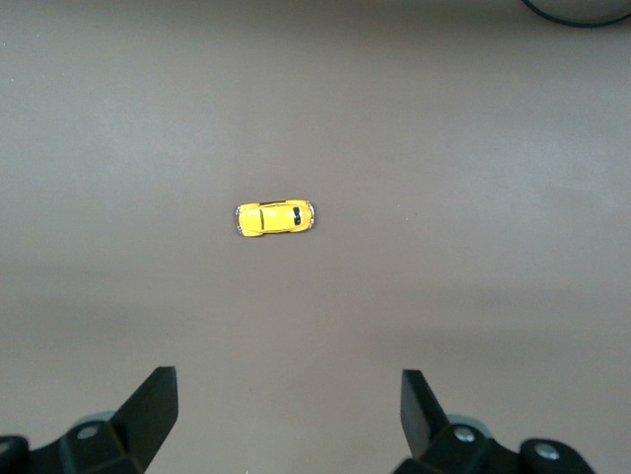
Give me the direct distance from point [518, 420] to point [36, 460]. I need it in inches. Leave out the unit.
26.4
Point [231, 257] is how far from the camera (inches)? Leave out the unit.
22.6
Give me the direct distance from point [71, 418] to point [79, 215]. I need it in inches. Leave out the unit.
12.7
